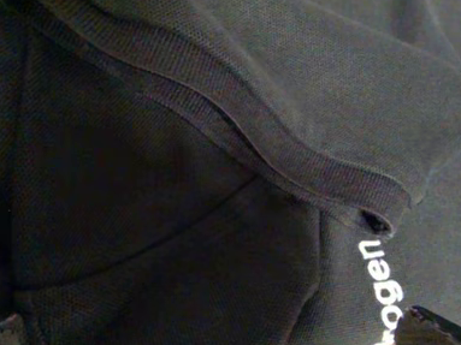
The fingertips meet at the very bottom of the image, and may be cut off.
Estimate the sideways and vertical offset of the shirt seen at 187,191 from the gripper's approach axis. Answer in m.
Left: 0.007 m and up: 0.020 m.
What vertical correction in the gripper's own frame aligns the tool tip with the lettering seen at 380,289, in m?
Down: 0.022 m.
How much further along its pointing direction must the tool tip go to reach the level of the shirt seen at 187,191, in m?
0.035 m.
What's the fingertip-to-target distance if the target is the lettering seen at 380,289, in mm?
77 mm.
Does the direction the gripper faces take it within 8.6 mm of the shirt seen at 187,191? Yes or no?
No.
